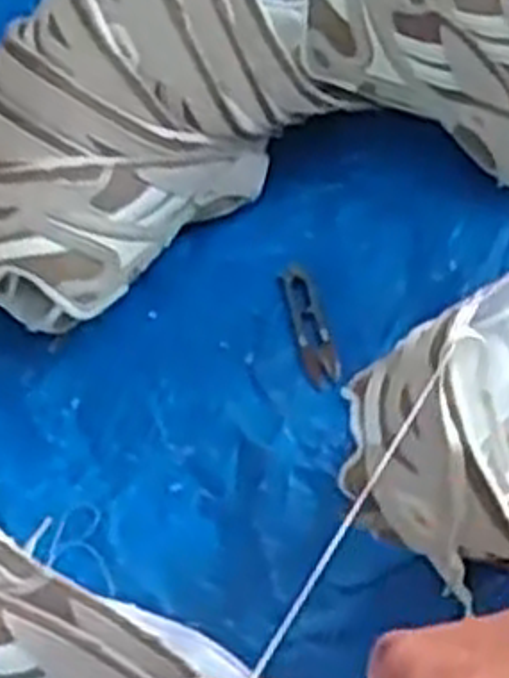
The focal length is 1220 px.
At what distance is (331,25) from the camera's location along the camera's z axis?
0.83m

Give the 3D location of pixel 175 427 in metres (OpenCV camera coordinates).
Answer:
(-0.052, 0.059, 0.827)

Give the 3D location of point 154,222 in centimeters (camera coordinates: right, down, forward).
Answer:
(-6.6, -7.8, 82.0)

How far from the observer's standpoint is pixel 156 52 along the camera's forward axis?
80.1cm

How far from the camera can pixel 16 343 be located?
0.89 m

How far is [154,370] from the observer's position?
33.61 inches

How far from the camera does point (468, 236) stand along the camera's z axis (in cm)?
89.4

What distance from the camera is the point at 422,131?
915mm

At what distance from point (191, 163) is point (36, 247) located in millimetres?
119

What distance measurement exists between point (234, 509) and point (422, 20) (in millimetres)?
348

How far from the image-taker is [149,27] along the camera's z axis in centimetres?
80.1

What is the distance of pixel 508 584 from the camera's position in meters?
0.75

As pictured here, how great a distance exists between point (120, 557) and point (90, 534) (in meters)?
0.03

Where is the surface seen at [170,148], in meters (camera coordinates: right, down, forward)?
(-0.056, -0.127, 0.817)

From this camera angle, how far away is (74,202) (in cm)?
78.5

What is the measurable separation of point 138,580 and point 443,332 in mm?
255
